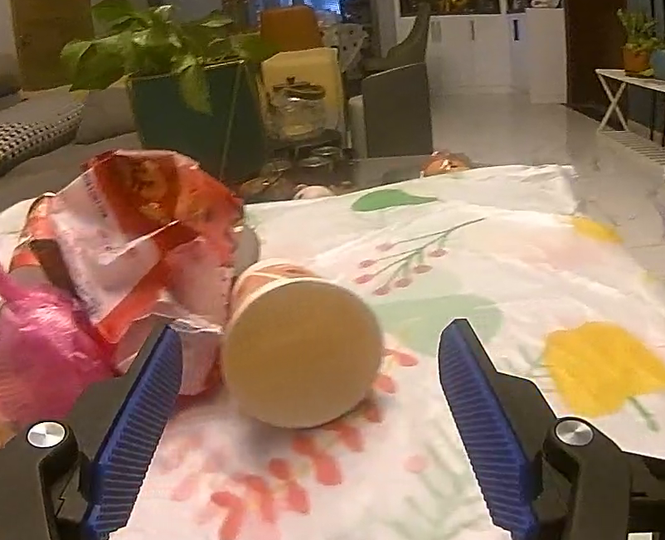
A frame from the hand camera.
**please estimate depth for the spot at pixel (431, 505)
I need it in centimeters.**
Maybe 17.6cm.

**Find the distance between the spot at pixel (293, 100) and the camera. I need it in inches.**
Roughly 39.0in from the viewpoint.

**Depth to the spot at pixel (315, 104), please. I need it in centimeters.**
Depth: 100.9cm.

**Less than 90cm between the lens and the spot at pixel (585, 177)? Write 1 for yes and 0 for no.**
0

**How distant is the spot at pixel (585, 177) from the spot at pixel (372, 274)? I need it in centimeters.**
Looks like 215.8cm.

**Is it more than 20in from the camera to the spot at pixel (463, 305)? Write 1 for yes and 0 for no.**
0

